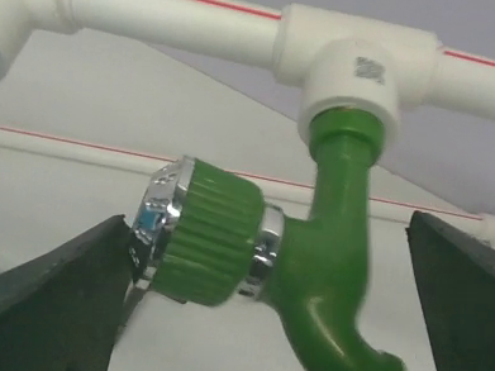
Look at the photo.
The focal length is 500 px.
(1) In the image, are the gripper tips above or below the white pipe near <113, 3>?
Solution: below
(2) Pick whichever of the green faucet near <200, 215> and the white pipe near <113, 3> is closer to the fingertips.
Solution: the green faucet
